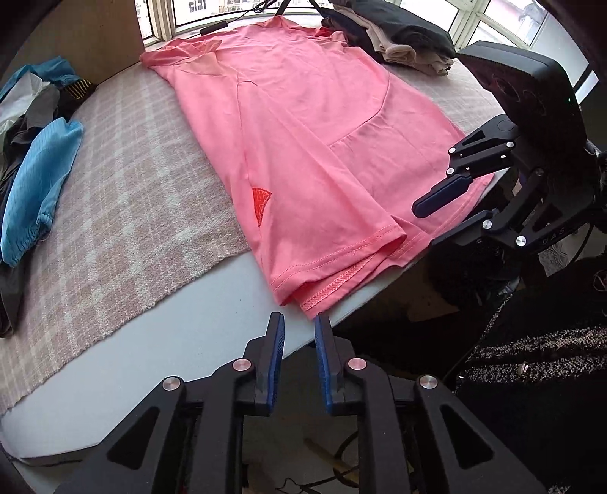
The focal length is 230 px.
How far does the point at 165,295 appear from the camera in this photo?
0.548 ft

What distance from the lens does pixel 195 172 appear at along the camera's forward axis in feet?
0.677

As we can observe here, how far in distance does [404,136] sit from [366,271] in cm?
19.1

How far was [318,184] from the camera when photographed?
19.2 cm

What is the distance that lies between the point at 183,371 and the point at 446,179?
260 mm

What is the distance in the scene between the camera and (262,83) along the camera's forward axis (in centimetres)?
25.7

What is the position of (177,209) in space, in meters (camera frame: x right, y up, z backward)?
(-0.112, 0.043, -0.192)

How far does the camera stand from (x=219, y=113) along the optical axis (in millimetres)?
222

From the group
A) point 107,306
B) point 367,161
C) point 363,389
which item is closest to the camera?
point 363,389

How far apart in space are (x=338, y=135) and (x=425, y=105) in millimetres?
202

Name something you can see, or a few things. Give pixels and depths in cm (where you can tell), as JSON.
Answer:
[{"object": "blue garment", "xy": [38, 190]}, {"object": "table", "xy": [212, 322], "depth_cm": 16.5}, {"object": "pink shirt", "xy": [303, 160], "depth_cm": 20.0}, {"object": "checked cloth", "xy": [125, 198], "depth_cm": 19.4}]

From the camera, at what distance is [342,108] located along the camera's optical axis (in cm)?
24.9

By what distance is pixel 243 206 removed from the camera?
0.186 meters

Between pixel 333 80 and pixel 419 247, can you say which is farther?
pixel 333 80

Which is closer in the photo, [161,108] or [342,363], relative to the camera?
[342,363]

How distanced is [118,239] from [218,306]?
129 mm

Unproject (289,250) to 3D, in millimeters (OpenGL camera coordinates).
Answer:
(-7, 4, -175)

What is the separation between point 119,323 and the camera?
15.5 cm
